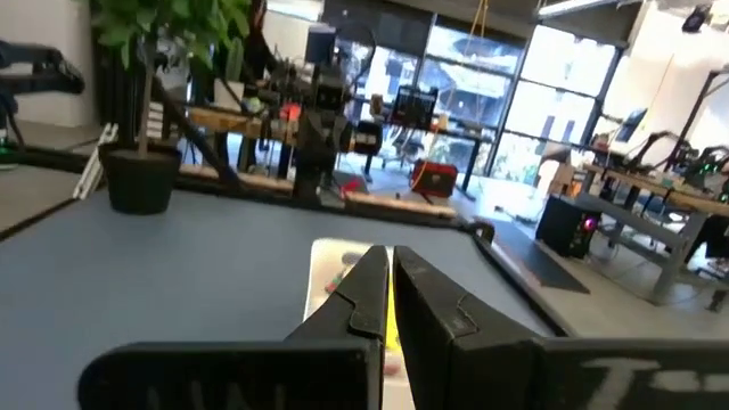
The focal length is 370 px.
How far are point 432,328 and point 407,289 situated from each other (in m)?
0.017

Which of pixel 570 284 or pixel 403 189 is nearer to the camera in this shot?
pixel 570 284

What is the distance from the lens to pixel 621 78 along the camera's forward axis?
468.4 cm

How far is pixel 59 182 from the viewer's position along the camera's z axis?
65.6 cm

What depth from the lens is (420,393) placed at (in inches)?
3.04

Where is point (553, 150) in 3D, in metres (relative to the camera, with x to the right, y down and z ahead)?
(2.672, -0.782, 5.054)

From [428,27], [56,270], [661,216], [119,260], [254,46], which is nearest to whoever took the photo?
[56,270]

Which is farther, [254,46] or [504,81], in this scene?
[504,81]

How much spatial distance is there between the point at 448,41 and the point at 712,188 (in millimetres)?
3155

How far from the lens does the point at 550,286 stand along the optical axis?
299.0cm

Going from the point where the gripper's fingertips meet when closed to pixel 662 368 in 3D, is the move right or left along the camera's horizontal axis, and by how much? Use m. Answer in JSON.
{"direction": "right", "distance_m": 0.019}

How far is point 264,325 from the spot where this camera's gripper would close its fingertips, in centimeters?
33.4

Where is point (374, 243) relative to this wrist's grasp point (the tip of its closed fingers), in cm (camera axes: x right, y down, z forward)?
(2.0, 4.5, 57.3)

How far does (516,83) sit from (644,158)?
1.917m

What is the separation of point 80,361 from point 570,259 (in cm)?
421.9

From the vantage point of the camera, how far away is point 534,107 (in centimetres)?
499.6

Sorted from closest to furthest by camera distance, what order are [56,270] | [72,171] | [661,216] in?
[56,270] → [72,171] → [661,216]

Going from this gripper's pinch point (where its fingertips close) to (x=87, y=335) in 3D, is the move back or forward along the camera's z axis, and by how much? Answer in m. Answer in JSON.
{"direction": "forward", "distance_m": 0.233}

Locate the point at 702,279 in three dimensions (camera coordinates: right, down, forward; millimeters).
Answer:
(2878, 594, 3069)

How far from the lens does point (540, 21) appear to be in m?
4.720

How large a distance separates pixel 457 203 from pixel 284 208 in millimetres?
4283

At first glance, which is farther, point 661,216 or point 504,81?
point 504,81

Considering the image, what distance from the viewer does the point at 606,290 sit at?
10.255ft

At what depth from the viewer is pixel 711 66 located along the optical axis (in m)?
3.899

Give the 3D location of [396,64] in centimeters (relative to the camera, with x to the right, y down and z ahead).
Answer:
(51.1, -184.4, 476.9)

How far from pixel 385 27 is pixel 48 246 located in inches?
190.23

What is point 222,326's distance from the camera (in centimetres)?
39.0
